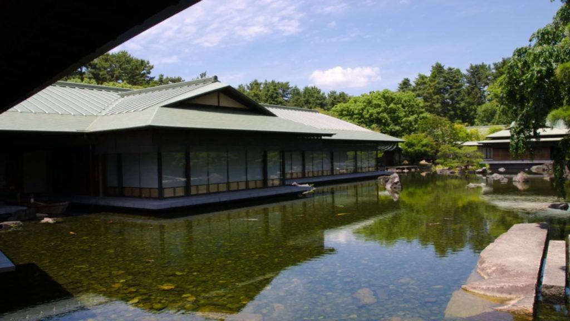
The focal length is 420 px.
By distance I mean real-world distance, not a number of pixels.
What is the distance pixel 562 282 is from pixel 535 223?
7065 mm

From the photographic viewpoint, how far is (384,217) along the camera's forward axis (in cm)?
1675

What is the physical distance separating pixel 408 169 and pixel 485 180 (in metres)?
14.5

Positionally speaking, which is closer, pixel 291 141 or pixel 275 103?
pixel 291 141

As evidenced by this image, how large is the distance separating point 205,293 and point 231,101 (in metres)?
18.8

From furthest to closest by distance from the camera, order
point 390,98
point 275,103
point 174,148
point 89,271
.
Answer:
1. point 275,103
2. point 390,98
3. point 174,148
4. point 89,271

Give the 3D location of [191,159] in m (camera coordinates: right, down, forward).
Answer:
(-4.74, -0.07, 21.23)

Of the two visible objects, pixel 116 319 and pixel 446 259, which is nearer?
pixel 116 319

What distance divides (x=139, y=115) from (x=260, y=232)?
9.94 m

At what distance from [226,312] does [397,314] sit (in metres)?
2.82

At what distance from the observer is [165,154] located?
65.9 ft

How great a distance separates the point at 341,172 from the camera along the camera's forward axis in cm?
3838

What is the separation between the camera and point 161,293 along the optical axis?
8.00 metres

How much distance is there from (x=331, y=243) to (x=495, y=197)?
14.6 metres

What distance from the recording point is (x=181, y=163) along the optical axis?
20.8 m

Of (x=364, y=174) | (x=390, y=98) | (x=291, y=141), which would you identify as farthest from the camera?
(x=390, y=98)

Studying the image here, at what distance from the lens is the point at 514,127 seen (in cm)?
1341

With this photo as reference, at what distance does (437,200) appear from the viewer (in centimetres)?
2203

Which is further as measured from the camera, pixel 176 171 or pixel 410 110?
pixel 410 110

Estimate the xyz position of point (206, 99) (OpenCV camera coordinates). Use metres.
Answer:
(-4.49, -3.47, 23.81)

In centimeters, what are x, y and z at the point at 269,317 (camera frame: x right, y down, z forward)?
(-25, 256, 682)

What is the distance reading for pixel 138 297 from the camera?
25.7 feet

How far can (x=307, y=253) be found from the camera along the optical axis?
11.0 m
